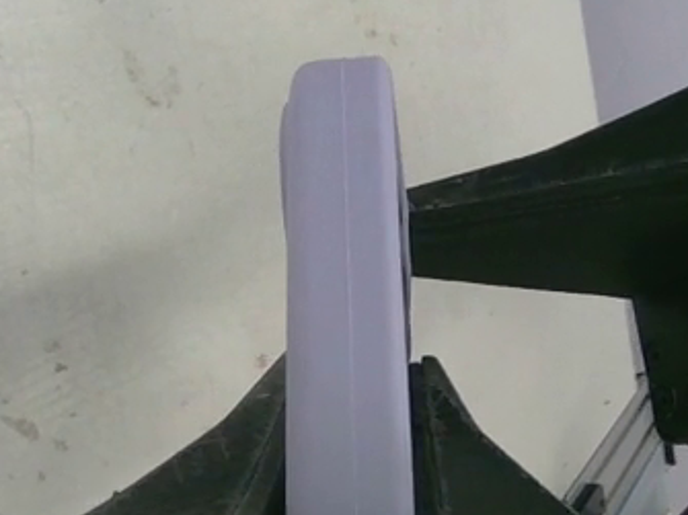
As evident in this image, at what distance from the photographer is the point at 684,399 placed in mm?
189

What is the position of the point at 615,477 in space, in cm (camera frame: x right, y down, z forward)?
(21.7, 17.5, 69.2)

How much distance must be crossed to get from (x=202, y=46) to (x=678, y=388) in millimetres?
217

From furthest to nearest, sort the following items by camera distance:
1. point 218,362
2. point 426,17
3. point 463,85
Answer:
point 463,85
point 426,17
point 218,362

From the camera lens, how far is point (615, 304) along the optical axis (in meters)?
0.735

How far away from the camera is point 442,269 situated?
172mm

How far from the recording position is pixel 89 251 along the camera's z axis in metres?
0.281

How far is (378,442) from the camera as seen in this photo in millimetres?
83

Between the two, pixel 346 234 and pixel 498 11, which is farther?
pixel 498 11

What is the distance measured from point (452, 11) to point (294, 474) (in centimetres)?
46.6

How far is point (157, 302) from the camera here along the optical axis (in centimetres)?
30.2

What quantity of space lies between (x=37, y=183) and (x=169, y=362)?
0.247ft

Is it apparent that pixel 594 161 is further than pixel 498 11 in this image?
No

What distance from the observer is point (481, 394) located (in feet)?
1.656

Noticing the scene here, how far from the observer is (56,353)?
26.7cm

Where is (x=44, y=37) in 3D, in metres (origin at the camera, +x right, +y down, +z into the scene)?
(-0.089, -0.066, 0.272)

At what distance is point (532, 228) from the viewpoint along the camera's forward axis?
0.159 m

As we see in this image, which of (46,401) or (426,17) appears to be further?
(426,17)

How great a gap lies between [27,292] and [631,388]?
607 millimetres

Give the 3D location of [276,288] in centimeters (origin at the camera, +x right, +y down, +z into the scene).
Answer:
(-2.6, 1.2, 35.6)

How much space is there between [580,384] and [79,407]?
45.5 cm

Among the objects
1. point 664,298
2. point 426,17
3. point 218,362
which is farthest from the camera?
point 426,17
